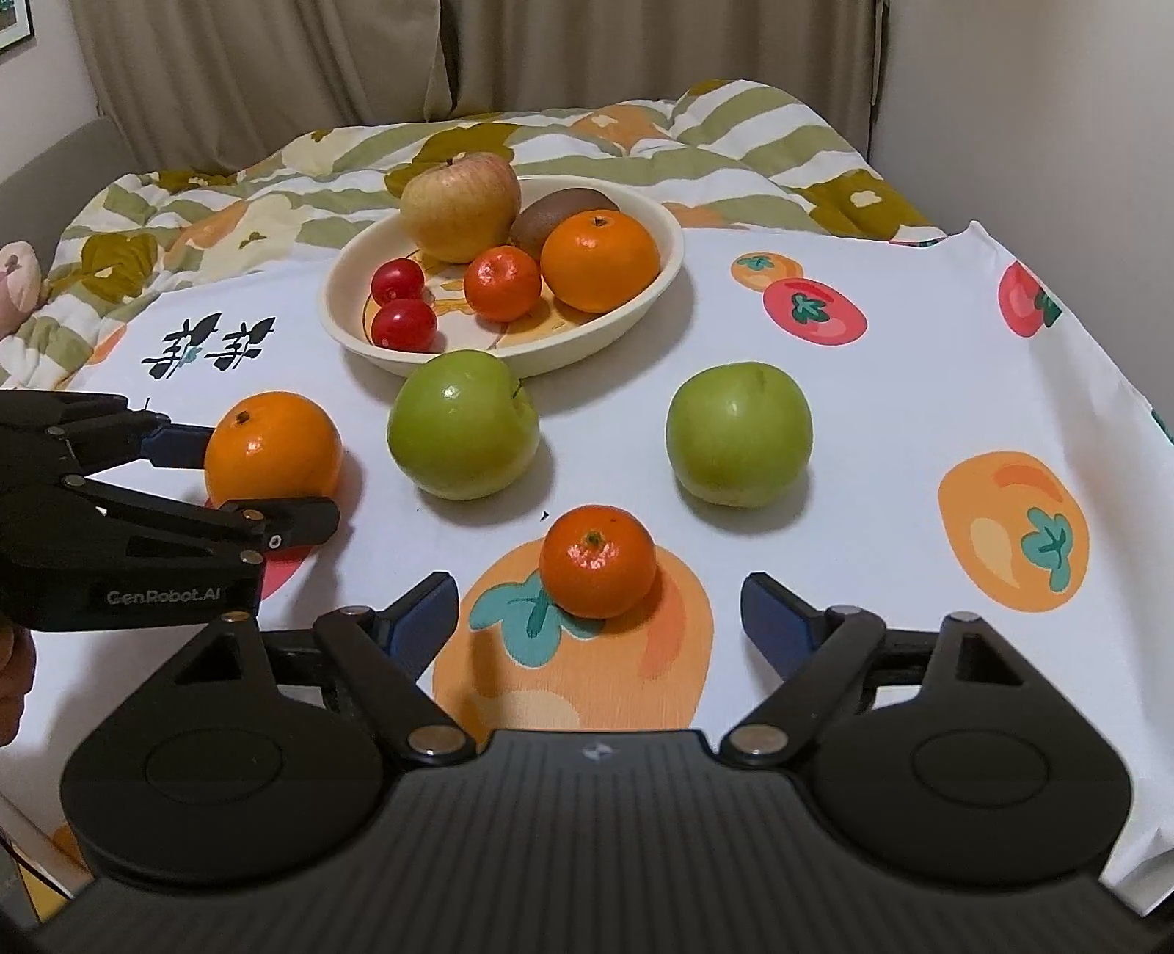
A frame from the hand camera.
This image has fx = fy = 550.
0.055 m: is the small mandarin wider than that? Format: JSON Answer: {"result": false}
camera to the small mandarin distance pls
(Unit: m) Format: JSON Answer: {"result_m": 0.160}
